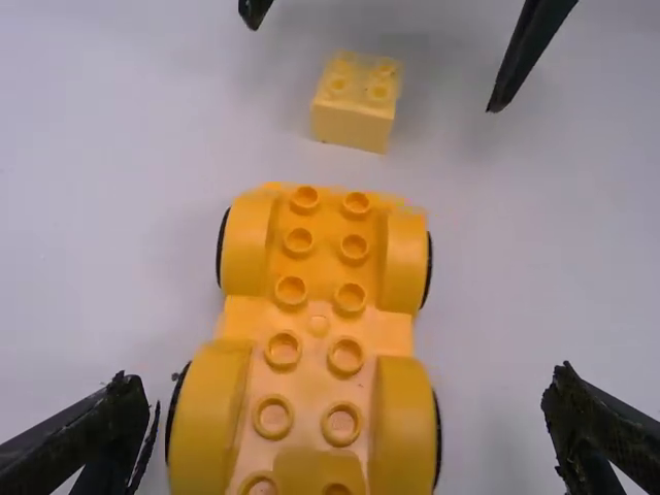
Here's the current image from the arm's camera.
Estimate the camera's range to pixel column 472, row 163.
I'd say 172 mm.
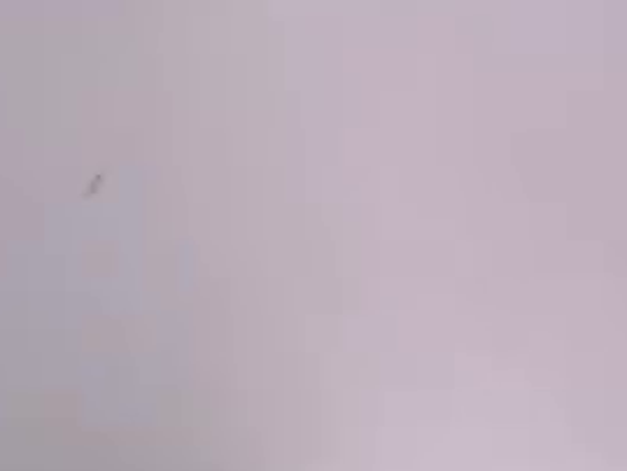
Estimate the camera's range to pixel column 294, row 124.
I'd say 299 mm.
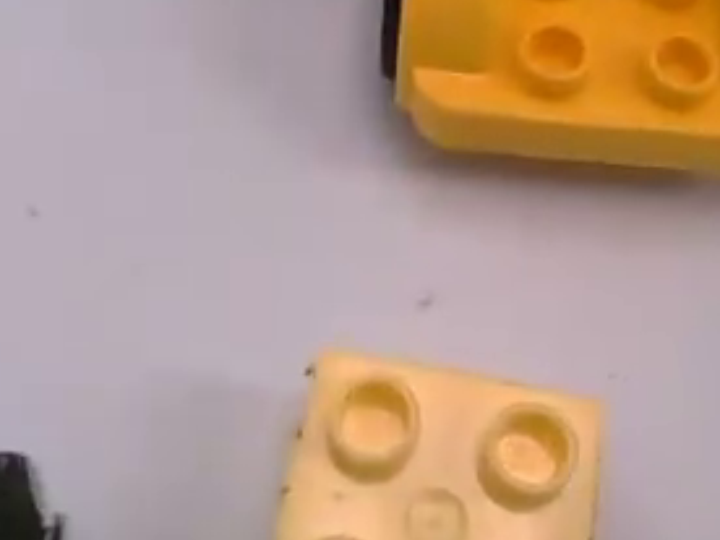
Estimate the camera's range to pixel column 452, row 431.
I'd say 109 mm.
